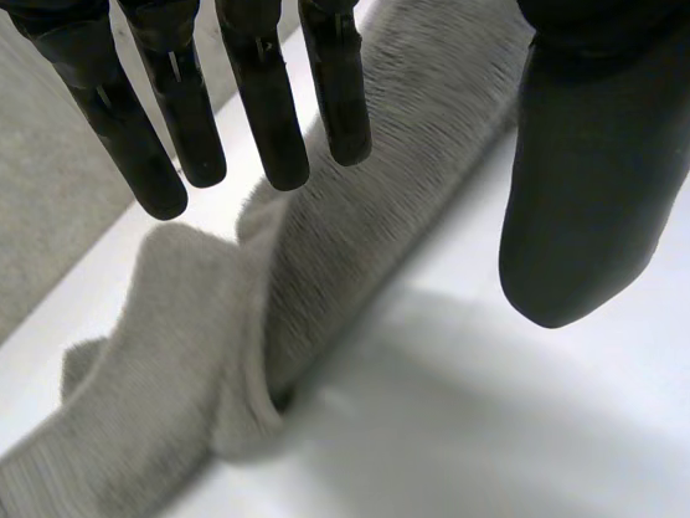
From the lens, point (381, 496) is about 22 cm away.
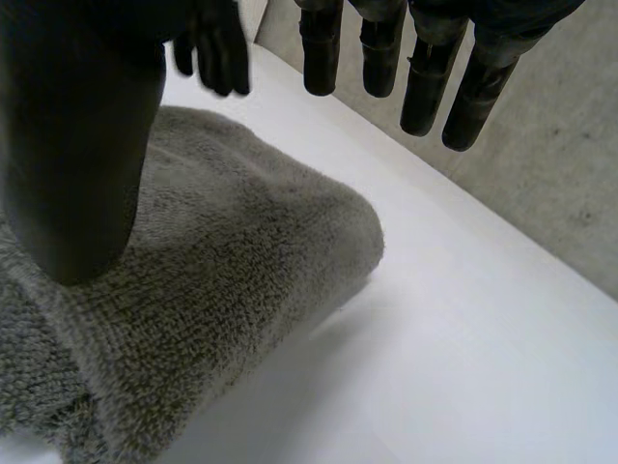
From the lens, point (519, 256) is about 53 cm away.
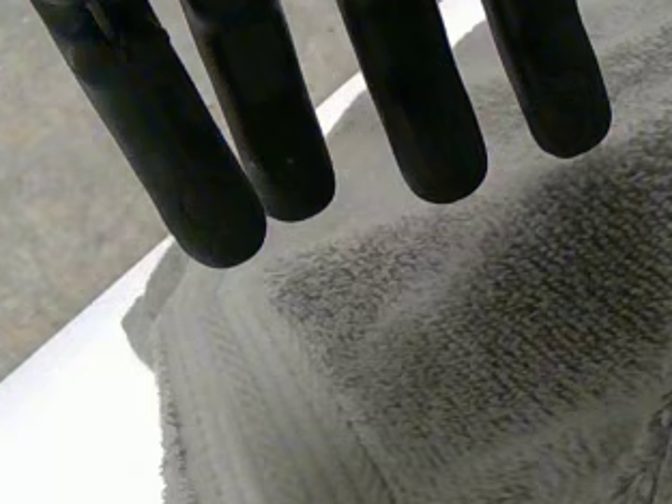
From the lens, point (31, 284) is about 61 cm away.
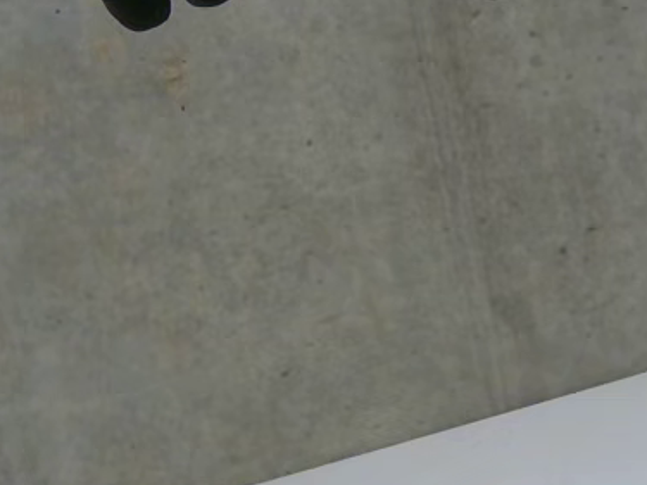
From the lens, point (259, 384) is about 69 cm away.
